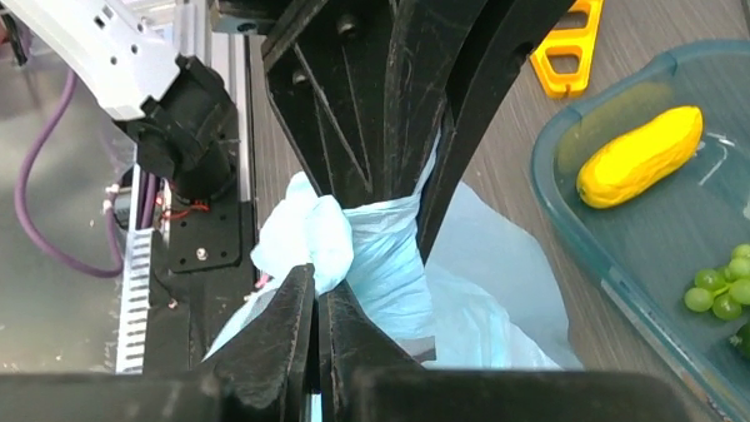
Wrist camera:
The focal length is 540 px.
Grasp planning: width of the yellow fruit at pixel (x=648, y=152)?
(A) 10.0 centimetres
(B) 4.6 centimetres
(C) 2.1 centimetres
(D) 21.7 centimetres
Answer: (B) 4.6 centimetres
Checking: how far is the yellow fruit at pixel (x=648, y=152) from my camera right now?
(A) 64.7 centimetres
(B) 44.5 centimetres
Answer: (B) 44.5 centimetres
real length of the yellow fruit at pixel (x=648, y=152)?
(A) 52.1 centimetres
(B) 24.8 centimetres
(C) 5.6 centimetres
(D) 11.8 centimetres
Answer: (D) 11.8 centimetres
